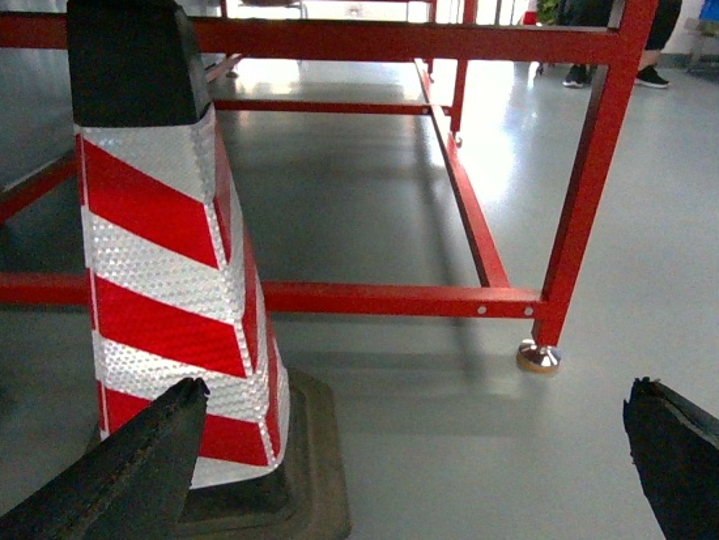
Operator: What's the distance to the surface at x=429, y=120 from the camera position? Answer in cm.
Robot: Close to 239.6 cm.
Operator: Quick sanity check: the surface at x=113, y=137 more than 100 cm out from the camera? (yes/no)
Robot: No
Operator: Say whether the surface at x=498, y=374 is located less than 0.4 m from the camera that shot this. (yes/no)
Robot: No
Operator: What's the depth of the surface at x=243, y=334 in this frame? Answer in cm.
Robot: It's 54.3 cm away.
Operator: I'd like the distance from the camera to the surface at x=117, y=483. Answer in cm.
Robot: About 7.3 cm.
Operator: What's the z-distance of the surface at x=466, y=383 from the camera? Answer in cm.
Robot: About 90.3 cm.
